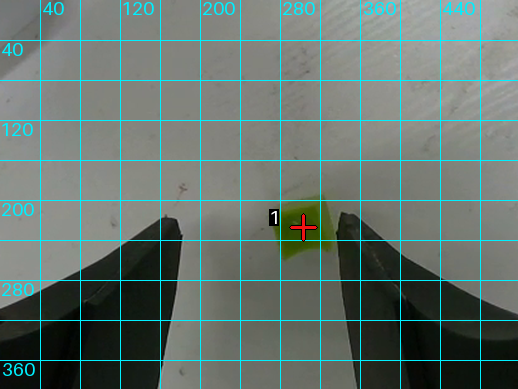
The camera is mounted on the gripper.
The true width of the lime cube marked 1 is 2.0 centimetres.
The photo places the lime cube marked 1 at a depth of 16.6 centimetres.
